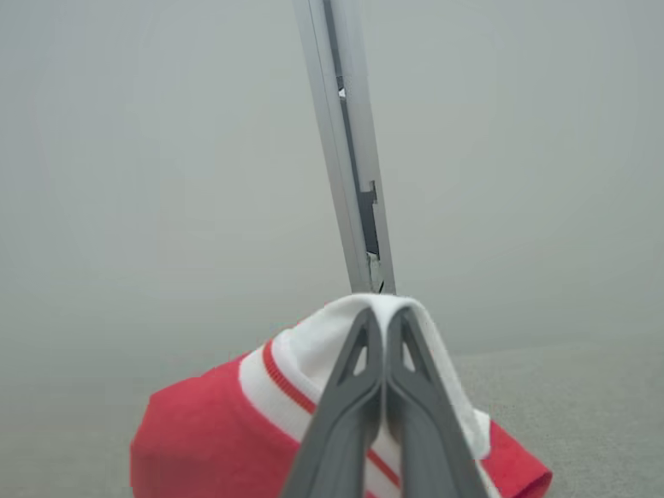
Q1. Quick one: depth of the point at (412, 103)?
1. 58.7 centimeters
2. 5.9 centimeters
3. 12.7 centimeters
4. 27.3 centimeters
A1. 1

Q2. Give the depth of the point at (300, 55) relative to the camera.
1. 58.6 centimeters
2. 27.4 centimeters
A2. 1

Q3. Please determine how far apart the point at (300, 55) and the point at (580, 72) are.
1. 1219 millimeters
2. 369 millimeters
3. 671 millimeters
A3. 2

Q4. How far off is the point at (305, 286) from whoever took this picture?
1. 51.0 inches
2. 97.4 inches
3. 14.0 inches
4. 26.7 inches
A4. 4

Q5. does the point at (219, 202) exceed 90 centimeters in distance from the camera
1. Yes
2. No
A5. 2

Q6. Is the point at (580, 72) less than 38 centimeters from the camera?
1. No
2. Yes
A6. 1

